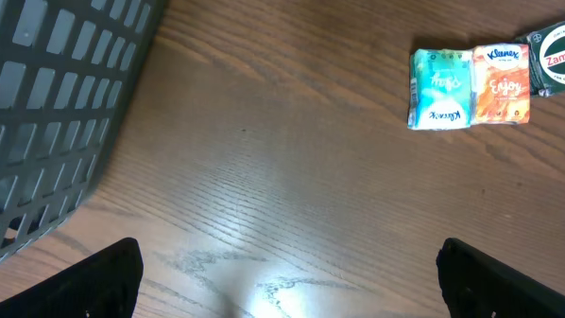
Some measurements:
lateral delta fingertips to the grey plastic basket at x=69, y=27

Left: 5.2 inches.

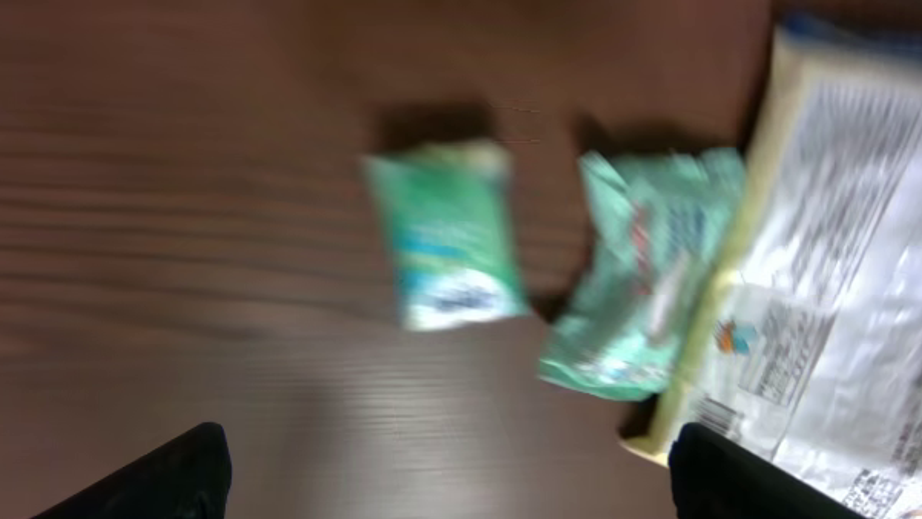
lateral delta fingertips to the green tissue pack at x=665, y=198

Right: 3.6 inches.

